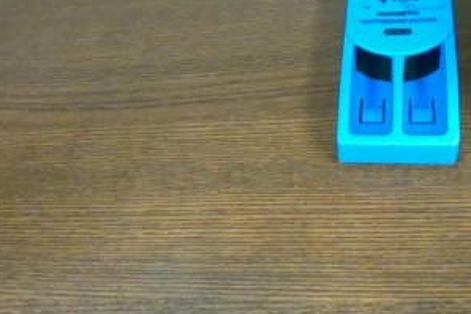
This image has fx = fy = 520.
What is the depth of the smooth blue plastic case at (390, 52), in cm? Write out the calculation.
Real size ≈ 5.2 cm
Opposite edges: (343, 52), (455, 52)
Size in pixels = 455 − 343 = 112 px
Depth = focal length × real size / size in pixels = 520 × 5.2 / 112 = 24.1 cm
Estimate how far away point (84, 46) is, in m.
0.312
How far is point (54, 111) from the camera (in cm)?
28.6
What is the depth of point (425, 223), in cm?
21.8
